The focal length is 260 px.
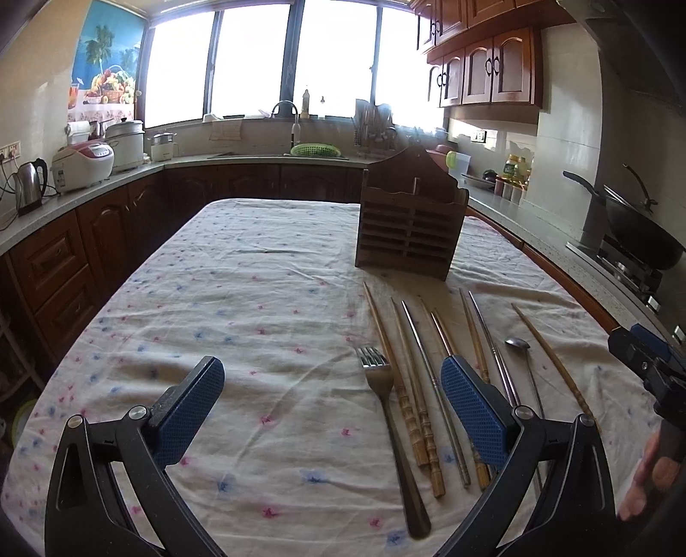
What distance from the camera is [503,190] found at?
993 mm

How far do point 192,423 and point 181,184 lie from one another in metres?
1.552

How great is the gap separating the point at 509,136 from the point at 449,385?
1.647 metres

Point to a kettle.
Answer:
[28, 187]

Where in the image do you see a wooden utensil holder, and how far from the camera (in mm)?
(410, 218), 333 mm

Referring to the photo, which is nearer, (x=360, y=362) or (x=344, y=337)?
(x=360, y=362)

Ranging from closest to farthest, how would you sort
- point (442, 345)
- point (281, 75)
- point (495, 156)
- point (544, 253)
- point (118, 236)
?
point (442, 345) → point (544, 253) → point (118, 236) → point (495, 156) → point (281, 75)

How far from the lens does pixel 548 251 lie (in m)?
0.448

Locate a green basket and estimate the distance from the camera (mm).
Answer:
(315, 150), 1337 mm

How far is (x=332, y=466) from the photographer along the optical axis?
13.9 cm

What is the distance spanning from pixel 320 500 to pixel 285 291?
23.0cm

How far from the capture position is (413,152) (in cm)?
34.6

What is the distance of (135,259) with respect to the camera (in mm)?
1058

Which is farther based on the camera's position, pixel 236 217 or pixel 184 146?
pixel 184 146

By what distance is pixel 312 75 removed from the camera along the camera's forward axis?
5.153 ft

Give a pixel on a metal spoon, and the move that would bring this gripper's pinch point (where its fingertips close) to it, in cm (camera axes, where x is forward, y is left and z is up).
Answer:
(517, 344), offset (11.1, -21.5, -3.8)

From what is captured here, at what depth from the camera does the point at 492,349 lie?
0.791ft

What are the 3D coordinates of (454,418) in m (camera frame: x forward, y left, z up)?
(0.171, -0.098, -0.108)

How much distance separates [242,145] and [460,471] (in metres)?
1.992

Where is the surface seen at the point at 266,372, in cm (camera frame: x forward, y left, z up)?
(20.3, 5.2, -7.5)

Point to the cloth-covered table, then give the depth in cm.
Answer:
[240,291], 29.8 cm

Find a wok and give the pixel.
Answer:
(639, 227)

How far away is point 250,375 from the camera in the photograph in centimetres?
19.6
